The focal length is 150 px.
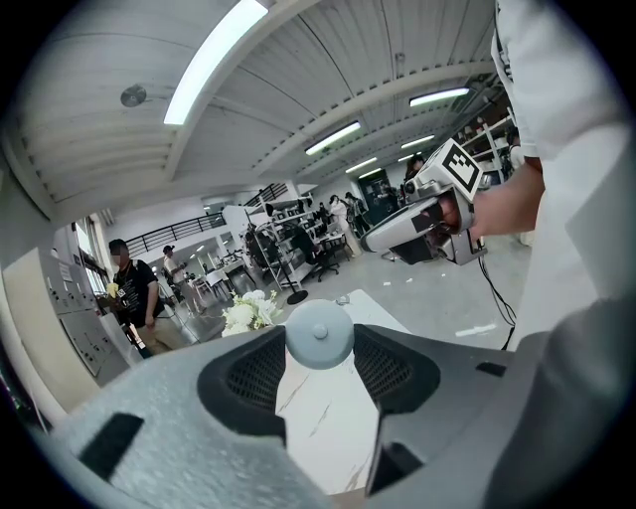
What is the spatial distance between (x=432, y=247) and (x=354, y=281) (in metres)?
2.417

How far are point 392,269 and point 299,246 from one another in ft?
6.380

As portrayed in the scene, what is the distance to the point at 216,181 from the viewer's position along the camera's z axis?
248.6 centimetres

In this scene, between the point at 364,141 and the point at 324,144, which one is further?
the point at 364,141

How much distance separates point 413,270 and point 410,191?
2.304m

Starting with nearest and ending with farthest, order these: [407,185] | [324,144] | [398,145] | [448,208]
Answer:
[448,208], [407,185], [324,144], [398,145]

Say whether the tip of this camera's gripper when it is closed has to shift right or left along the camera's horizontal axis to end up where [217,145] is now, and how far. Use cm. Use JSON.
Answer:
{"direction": "left", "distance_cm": 160.8}

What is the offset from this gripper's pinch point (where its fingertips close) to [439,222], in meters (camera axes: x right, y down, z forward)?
(0.148, -0.093, 0.049)

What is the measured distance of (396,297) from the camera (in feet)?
5.664

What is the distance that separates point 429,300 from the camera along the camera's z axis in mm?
1405

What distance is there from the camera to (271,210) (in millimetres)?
2835

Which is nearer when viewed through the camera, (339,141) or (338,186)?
(339,141)

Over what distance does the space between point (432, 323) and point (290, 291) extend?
253.5 cm

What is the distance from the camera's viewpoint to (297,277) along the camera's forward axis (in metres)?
3.130

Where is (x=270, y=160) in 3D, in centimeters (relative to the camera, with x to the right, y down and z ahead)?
(-104.0, -207.9, 297.7)

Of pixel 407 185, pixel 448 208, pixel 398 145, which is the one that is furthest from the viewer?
pixel 398 145

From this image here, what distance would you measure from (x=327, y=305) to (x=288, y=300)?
2.728m

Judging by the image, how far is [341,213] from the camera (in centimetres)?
338.6

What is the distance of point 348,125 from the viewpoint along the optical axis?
2176mm

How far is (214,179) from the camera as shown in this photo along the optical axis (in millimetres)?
2448

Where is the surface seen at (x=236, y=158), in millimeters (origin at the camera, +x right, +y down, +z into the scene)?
(-1605, -1875, 2471)

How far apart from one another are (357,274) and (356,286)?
0.419m

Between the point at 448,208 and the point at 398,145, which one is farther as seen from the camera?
the point at 398,145

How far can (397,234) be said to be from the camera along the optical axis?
17.0 cm

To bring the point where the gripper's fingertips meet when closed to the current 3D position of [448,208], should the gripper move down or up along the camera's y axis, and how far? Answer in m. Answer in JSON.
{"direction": "up", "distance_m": 0.110}

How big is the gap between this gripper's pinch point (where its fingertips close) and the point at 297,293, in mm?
2792

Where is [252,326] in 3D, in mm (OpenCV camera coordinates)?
(-184, 210, 386)
